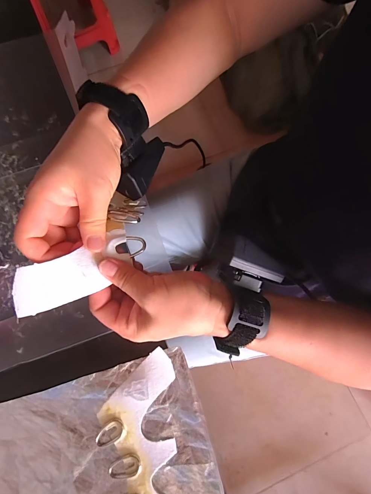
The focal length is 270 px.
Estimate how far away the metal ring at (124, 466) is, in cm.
27.1
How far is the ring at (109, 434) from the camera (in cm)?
27.8
